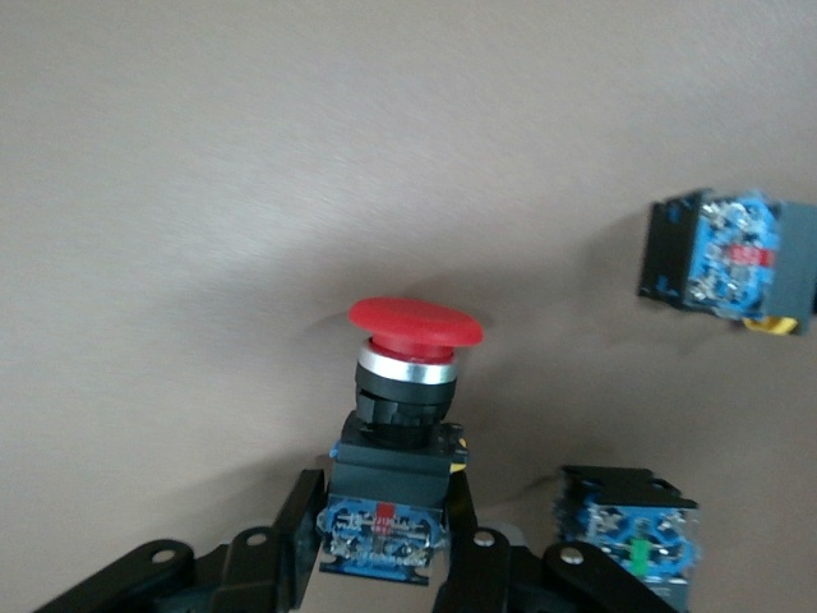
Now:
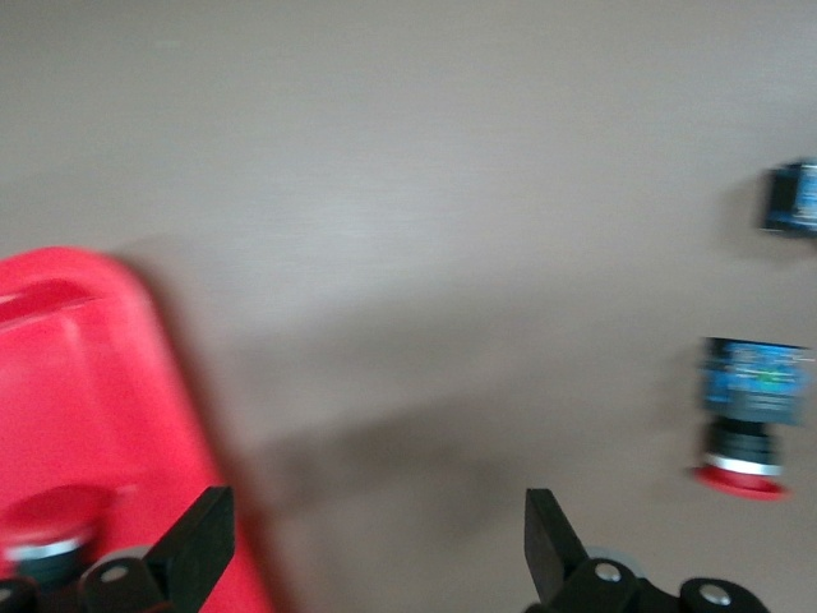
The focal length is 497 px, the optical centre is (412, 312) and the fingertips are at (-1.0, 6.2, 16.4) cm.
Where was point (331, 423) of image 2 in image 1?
out of view
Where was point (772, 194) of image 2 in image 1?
[656, 248]
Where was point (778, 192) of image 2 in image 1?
[662, 246]
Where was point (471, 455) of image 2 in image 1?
out of view
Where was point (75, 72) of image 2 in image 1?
out of view
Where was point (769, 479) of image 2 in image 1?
out of view
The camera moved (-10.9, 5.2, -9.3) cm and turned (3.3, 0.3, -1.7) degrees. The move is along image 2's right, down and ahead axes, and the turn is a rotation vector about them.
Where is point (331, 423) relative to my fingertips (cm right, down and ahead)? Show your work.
Match in image 1: out of view, so can't triangulate
Depth by eye: about 25.5 cm
Right of the camera = (x - centre x) * depth / focal length = (331 - 412) * 25.5 / 497 = -4.2 cm
Down from the camera = (y - centre y) * depth / focal length = (423 - 312) * 25.5 / 497 = 5.7 cm
Offset = (right, down, depth) - fingertips = (-4.2, 5.7, 25.5) - (-1.0, 6.2, 16.4) = (-3.2, -0.5, 9.1) cm
Would closing now pinch that exact spot? no
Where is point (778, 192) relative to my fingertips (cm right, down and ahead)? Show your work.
Match in image 1: (662, 246)
Lens distortion: small
With the camera's turn undone = (662, 246) rotated by (-3.3, -0.3, 1.7) degrees = (659, 282)
Shift in x = 659 - 778 = -119 px
Pixels from centre = 659 - 412 = 247 px
Depth = (focal length * move right - pixels from centre * move ahead) / shift = (497 * (-10.9) - 247 * (-9.3)) / (-119) = (-5417.3 - (-2297.1)) / (-119) = -3120.2 / (-119) = 26.2 cm
Right of the camera: about 19.5 cm
Down from the camera: about -6.4 cm
Offset = (right, down, depth) - fingertips = (19.5, -6.4, 26.2) - (-1.0, 6.2, 16.4) = (20.5, -12.6, 9.8) cm
Would closing now pinch that exact spot? no
